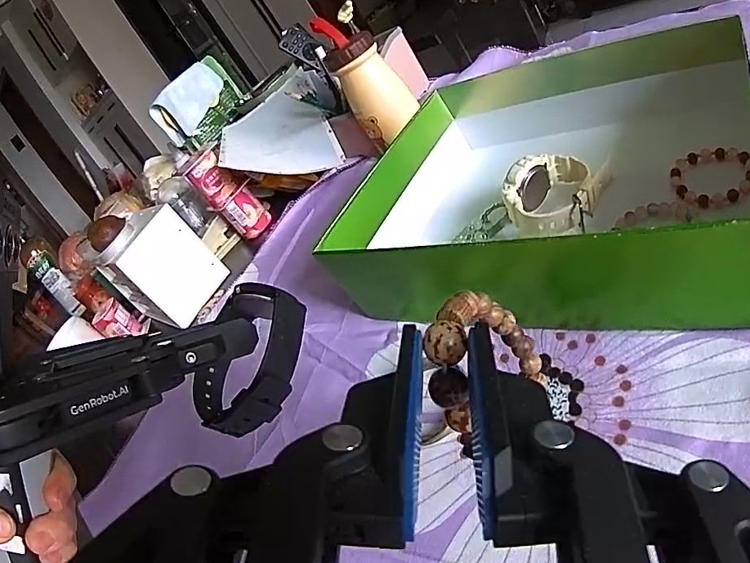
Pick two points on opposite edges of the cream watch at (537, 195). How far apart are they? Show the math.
Physical size ≈ 6.7 cm
Edges: (502, 195), (600, 195)
Apparent size = 600 − 502 = 98 px
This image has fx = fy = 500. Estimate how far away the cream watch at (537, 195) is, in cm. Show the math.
Depth = focal length × physical size / apparent size = 500 × 6.7 / 98 = 34.2 cm
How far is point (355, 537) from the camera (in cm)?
6.5
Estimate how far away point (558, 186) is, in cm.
36.4
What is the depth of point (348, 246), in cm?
35.8
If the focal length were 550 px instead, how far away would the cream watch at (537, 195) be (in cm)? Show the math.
Depth = focal length × physical size / apparent size = 550 × 6.7 / 98 = 37.6 cm
